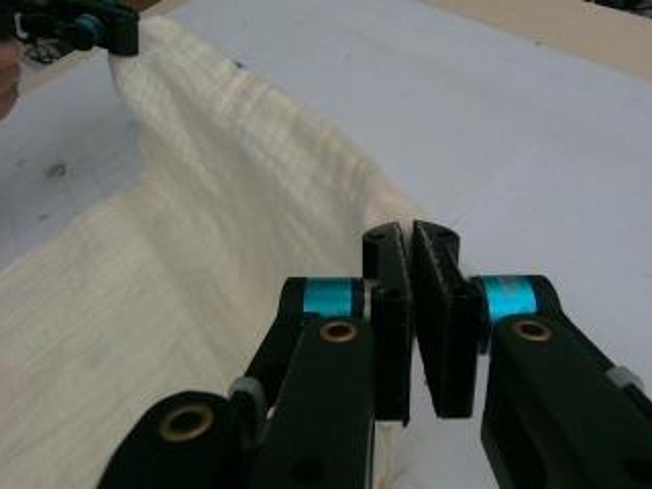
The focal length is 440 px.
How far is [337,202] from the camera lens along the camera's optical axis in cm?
17.6

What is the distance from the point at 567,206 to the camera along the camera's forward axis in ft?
0.739

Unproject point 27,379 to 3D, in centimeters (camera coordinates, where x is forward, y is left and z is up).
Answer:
(26.7, 17.1, -7.8)

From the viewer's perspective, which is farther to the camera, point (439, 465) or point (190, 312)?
point (190, 312)

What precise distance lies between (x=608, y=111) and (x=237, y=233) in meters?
0.235

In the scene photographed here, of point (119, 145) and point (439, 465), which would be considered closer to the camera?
point (439, 465)

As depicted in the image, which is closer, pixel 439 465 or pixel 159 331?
pixel 439 465

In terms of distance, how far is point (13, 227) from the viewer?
0.361 metres

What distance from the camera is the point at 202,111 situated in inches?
9.47

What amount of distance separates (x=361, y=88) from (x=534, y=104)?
12.8 cm

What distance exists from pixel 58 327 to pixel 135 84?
157 mm

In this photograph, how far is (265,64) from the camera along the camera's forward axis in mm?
399

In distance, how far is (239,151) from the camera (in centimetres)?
22.3

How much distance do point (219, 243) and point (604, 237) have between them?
21.5 centimetres

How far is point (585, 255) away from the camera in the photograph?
8.16 inches

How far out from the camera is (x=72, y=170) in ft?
1.262

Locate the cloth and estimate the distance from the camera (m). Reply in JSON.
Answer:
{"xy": [182, 235], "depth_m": 0.298}

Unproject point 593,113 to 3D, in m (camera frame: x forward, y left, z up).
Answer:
(0.257, -0.164, 0.080)
